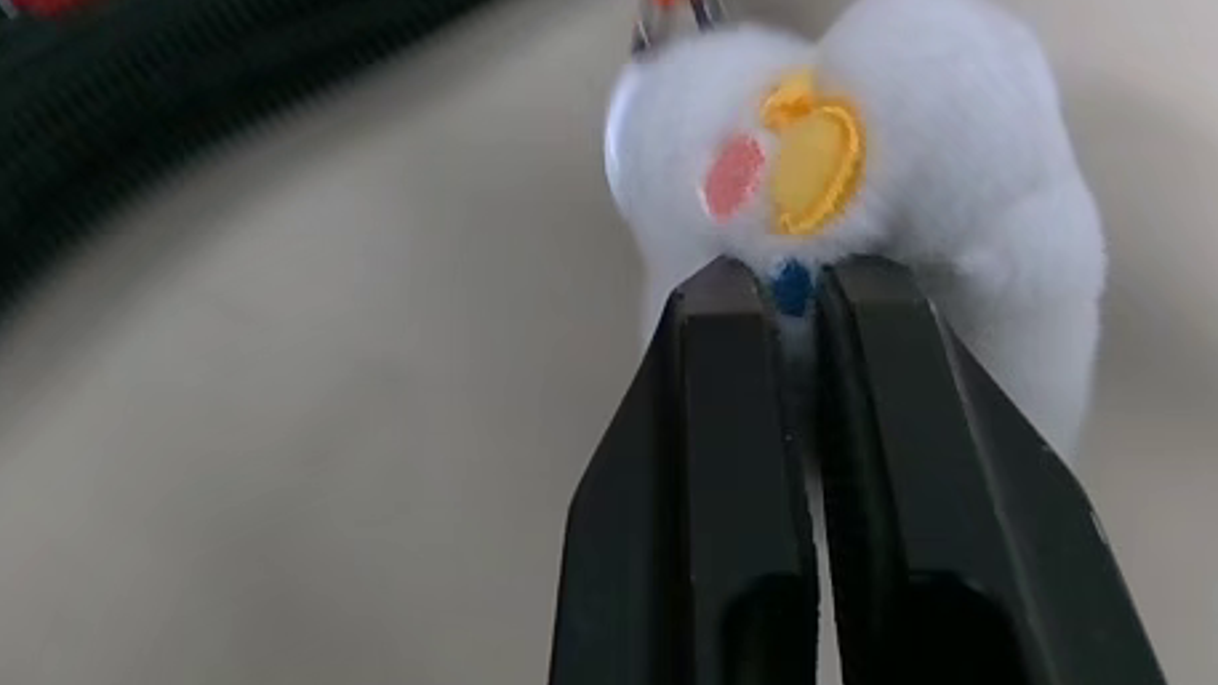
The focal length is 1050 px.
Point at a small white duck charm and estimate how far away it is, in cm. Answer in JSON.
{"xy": [963, 126], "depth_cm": 9.1}
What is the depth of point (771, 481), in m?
0.065
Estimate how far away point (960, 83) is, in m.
0.092
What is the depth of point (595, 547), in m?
0.065
